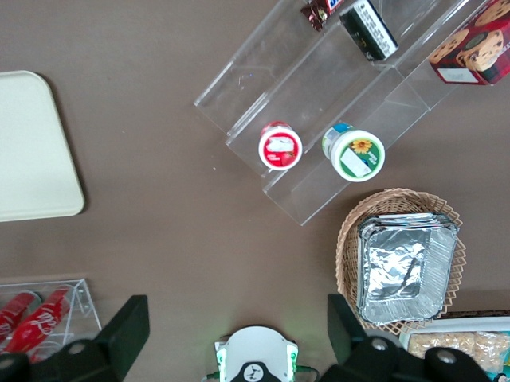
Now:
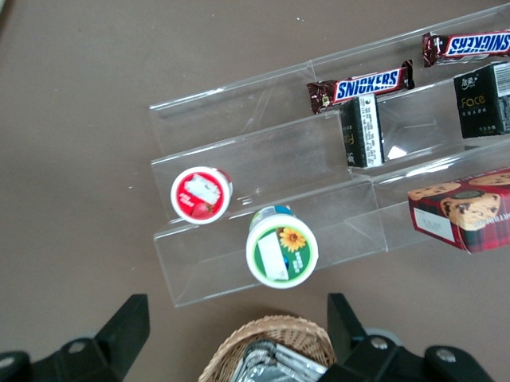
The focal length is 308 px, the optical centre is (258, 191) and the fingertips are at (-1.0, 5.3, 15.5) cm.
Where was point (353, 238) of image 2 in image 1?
[400, 116]
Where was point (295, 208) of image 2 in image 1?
[347, 119]
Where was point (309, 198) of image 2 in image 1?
[354, 106]
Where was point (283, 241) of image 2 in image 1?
[356, 150]
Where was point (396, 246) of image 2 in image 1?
[436, 103]
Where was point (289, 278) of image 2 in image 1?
[372, 170]
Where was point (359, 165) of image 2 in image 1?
[379, 59]
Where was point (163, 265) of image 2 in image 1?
[279, 205]
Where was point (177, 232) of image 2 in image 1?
[277, 180]
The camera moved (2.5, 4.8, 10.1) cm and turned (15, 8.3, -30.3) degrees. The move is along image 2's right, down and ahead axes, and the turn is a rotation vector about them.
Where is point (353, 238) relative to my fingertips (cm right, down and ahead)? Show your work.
In image 1: (400, 116)
Lens distortion: small
Corrected for the turn = (400, 116) rotated by (-15, -8.3, 30.3) degrees = (347, 262)
Parallax in y = 262 - 238 = 24 px
Pixels from centre = 262 - 191 = 71 px
Depth = (focal length × move down - pixels from centre × move ahead) / parallax = (308 × 4.8 - 71 × 10.1) / 24 = (1478.4 - 717.1) / 24 = 761.3 / 24 = 31.7 cm
Right of the camera = (x - centre x) × depth / focal length = (353 - 258) × 31.7 / 308 = 9.8 cm
Down from the camera = (y - centre y) × depth / focal length = (238 - 191) × 31.7 / 308 = 4.8 cm
Offset = (right, down, depth) - fingertips = (9.8, 4.8, 31.7) - (-1.0, 5.3, 15.5) = (10.8, -0.5, 16.2) cm
Would the fingertips close on that exact spot? no
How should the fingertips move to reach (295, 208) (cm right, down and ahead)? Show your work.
In image 1: (347, 119)
Lens distortion: small
Corrected for the turn = (347, 119) rotated by (-15, -8.3, 30.3) degrees = (304, 239)
Parallax in y = 239 - 208 = 31 px
Pixels from centre = 239 - 191 = 48 px
Depth = (focal length × move down - pixels from centre × move ahead) / parallax = (308 × 4.8 - 48 × 10.1) / 31 = (1478.4 - 484.8) / 31 = 993.6 / 31 = 32.1 cm
Right of the camera = (x - centre x) × depth / focal length = (295 - 258) × 32.1 / 308 = 3.9 cm
Down from the camera = (y - centre y) × depth / focal length = (208 - 191) × 32.1 / 308 = 1.8 cm
Offset = (right, down, depth) - fingertips = (3.9, 1.8, 32.1) - (-1.0, 5.3, 15.5) = (4.9, -3.5, 16.6) cm
Would the fingertips close on that exact spot? no
